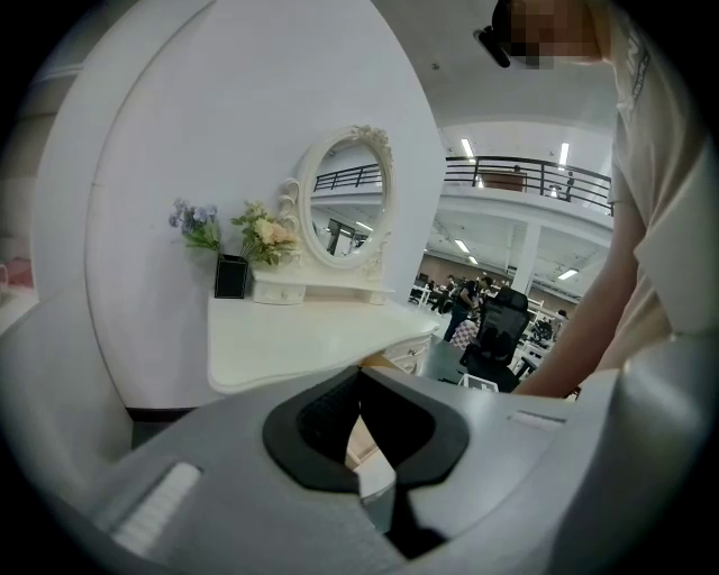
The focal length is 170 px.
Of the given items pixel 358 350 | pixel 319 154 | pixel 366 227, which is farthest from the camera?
pixel 366 227

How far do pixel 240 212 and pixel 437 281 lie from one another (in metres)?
5.798

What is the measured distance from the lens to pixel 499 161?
2.458 meters

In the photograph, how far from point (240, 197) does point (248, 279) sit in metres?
0.288

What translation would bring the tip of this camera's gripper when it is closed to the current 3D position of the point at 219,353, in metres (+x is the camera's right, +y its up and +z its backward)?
(-0.272, -0.078, -0.140)

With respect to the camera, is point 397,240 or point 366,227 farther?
point 397,240

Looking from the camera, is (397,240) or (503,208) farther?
(503,208)

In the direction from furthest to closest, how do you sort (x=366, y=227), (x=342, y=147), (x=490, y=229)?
(x=490, y=229)
(x=366, y=227)
(x=342, y=147)

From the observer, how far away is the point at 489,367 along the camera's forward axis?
124.0cm

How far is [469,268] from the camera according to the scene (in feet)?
16.999

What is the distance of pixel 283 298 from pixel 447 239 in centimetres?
528.1

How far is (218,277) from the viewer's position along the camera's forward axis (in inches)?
16.19

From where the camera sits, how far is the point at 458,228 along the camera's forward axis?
13.670ft

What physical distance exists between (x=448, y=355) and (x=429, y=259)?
153.03 inches

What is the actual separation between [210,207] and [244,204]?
0.127 meters

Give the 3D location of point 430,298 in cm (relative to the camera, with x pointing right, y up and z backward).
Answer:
(228.1, -47.3, -525.1)

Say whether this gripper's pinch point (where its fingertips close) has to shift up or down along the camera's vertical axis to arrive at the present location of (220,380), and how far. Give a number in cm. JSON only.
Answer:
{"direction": "down", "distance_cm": 10.0}

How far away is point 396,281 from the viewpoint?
4.061ft

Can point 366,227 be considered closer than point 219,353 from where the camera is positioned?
No

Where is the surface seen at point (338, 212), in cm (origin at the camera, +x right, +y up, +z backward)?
(-10.6, 34.3, -77.7)

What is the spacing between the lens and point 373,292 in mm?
891

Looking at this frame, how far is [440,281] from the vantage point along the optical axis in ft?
17.731

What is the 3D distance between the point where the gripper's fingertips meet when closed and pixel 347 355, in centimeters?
31.4

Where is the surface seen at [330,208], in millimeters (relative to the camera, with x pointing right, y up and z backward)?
(-137, 348, -736)

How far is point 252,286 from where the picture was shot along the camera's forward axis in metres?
0.509

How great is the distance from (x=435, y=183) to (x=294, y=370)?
1.598m

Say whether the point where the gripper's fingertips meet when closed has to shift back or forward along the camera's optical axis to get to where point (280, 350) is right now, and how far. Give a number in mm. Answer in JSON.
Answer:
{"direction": "forward", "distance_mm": 219}
